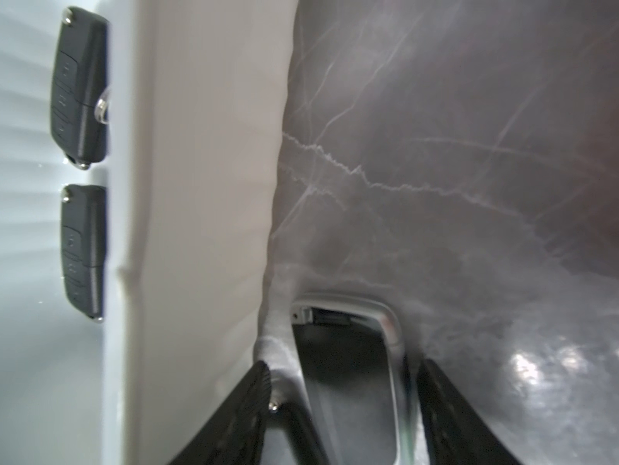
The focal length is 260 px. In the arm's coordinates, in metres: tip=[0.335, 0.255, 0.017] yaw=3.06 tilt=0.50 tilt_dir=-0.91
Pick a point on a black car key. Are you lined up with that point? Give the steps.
Black car key: at (83, 199)
Where the gripper would land: (340, 367)
Gap right in the image ≈ -0.131 m
Gap up in the image ≈ 0.059 m
Image right, in the arm's axes = (cos(yaw), sin(yaw)) = (cos(3.06), sin(3.06)) = (-0.997, 0.082)
Image up, in the arm's axes = (-sin(yaw), cos(yaw)) = (-0.082, -0.997)
Move = gap right * image right + gap up * image up = -0.131 * (-0.997, 0.082) + 0.059 * (-0.082, -0.997) = (0.126, -0.070) m
New position = tip + move = (0.335, 0.255) + (0.126, -0.070) = (0.461, 0.185) m
Distance to move = sqrt(0.126^2 + (-0.070)^2) = 0.144 m
Lined up (within 0.02 m)? 0.144 >= 0.02, so no
